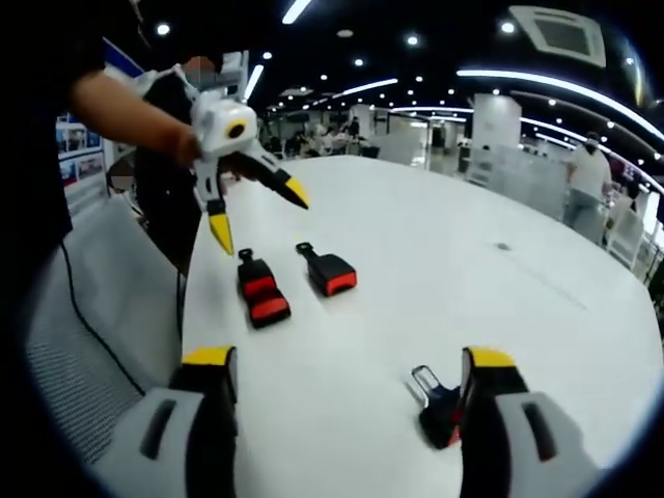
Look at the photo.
In this image, is point (403, 378) over 350 mm away from the camera? Yes or no?
=> No.
What's the distance to point (315, 186) from the camera position? Roughly is fine.
=> 822 mm.
For this image, determine the depth of point (268, 357). Roughly is fine.
=> 212 mm.
How far from point (197, 170) is point (327, 267)? Roughly is fine.
=> 221 mm.
Of point (238, 165) and point (197, 170), which is a longer way from the camera?
=> Point (238, 165).
How far apart, point to point, are point (268, 357) and point (238, 165)? Roughly is fine.
=> 254 mm.
From the camera, how far is point (426, 351)? Roughly is fine.
=> 213 mm.
